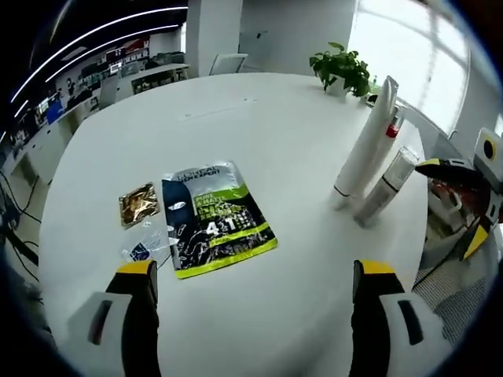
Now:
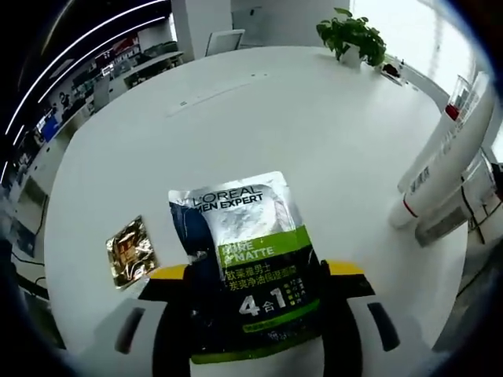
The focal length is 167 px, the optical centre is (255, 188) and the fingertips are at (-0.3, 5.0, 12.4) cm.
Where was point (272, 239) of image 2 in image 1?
[225, 192]
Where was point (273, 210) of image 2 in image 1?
[226, 177]
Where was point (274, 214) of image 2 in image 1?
[227, 179]
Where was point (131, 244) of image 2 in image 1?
[141, 198]
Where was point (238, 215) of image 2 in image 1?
[205, 181]
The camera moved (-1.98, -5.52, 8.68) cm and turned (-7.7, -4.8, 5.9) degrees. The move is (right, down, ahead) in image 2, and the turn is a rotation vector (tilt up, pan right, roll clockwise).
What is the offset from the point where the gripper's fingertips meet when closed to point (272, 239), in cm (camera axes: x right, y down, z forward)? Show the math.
Same point in image 1: (225, 192)
Lens distortion: small
Without the rotation = (225, 192) rotated by (7.7, 4.8, -5.9) degrees = (239, 172)
Parallax in y = 172 - 239 = -67 px
Pixels from centre = 172 - 188 = -16 px
Depth = (focal length * move down - pixels from centre * move ahead) / parallax = (167 * (-5.52) - (-16) * 8.68) / (-67) = (-921.84 - (-138.88)) / (-67) = -782.96 / (-67) = 11.7 cm
Right of the camera = (x - centre x) * depth / focal length = (272 - 255) * 11.7 / 167 = 1.2 cm
Down from the camera = (y - centre y) * depth / focal length = (239 - 188) * 11.7 / 167 = 3.6 cm
From the fingertips = (right, down, depth) - fingertips = (1.2, 3.6, 11.7) - (-0.3, 5.0, 12.4) = (1.5, -1.4, -0.7) cm
Is that point where the fingertips would close? maybe
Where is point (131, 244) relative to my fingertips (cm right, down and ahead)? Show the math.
Same point in image 1: (141, 198)
Lens distortion: too large to triangulate
Estimated depth ~ 13.0 cm
Right of the camera ~ -12.8 cm
Down from the camera ~ 5.9 cm
From the fingertips = (right, down, depth) - fingertips = (-12.8, 5.9, 13.0) - (-0.3, 5.0, 12.4) = (-12.5, 0.9, 0.6) cm
Is that point where the fingertips would close? no
